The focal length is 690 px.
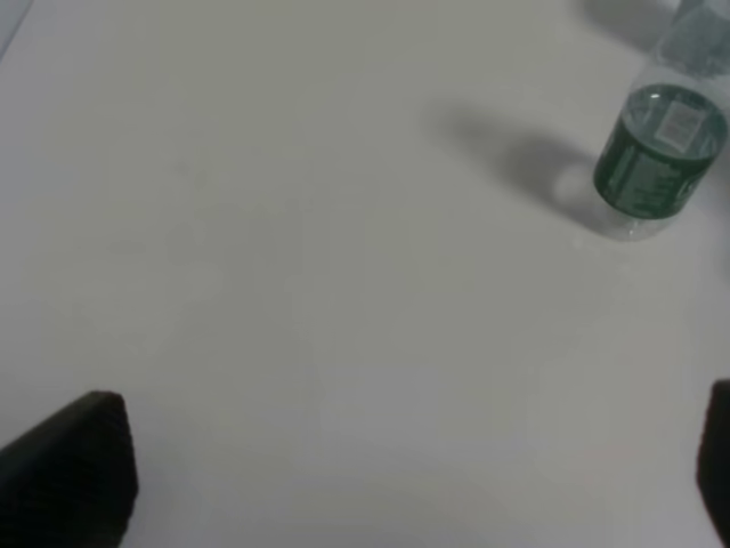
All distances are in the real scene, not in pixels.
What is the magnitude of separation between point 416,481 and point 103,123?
11.33 inches

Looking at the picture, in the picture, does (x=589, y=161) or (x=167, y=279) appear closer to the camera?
(x=167, y=279)

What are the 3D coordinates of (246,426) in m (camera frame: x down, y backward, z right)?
(0.066, -0.311, -0.056)

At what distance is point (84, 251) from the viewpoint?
1.197ft

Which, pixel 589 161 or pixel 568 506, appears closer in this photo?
pixel 568 506

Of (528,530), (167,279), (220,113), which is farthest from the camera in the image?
(220,113)

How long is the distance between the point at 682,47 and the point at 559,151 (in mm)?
115

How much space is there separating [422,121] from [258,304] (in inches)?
7.06

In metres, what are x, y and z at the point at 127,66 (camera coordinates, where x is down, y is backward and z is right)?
(-0.140, -0.464, -0.162)

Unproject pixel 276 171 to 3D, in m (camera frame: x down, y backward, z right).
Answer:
(-0.064, -0.415, -0.057)

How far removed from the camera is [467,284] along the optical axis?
372 mm

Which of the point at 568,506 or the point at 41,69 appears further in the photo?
the point at 41,69

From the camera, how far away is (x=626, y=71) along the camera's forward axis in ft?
1.668

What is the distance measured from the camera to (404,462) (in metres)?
0.307

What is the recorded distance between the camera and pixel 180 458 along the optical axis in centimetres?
29.9

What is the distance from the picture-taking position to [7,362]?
320mm

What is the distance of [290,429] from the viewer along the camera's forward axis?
312mm

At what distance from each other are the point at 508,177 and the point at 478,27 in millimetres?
163

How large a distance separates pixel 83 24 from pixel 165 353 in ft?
0.936

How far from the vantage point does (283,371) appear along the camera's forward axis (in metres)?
0.330

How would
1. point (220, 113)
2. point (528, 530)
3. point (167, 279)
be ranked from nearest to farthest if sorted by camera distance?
point (528, 530) → point (167, 279) → point (220, 113)

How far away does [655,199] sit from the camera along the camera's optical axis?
36.9 cm

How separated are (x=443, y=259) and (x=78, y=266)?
19.2 cm
